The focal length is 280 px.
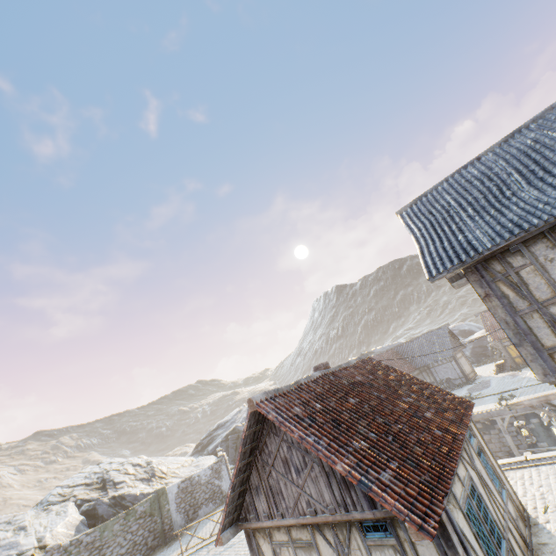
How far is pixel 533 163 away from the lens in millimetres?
7215

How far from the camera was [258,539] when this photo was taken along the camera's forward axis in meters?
7.93

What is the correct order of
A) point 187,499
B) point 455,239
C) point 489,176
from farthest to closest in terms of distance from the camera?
point 187,499
point 489,176
point 455,239

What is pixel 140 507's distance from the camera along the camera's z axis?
1932 cm

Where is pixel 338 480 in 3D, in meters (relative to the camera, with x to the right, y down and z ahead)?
(1.36, 4.56, 6.32)

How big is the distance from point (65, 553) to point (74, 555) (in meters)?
0.50

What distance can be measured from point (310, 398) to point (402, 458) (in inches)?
103

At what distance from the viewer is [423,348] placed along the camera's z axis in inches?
1293

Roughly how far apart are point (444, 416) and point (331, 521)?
4917 mm

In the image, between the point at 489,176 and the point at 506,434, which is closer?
the point at 489,176

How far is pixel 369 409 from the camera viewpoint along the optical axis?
26.7 feet

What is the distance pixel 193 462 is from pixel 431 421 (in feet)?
114

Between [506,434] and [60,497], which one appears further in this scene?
[60,497]

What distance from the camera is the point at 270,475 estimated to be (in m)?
7.50

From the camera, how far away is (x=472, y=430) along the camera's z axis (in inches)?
353

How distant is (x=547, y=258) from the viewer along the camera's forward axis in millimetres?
6213

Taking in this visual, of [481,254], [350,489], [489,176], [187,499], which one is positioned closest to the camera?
[350,489]

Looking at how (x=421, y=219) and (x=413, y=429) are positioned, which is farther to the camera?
(x=421, y=219)

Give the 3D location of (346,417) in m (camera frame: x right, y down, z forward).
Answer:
(1.81, 3.70, 7.44)

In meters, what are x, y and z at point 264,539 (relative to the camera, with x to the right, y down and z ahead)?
(-0.37, 7.27, 7.79)

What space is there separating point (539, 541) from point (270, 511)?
727 cm

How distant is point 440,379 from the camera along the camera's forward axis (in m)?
31.1

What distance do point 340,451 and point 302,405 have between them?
5.58 ft
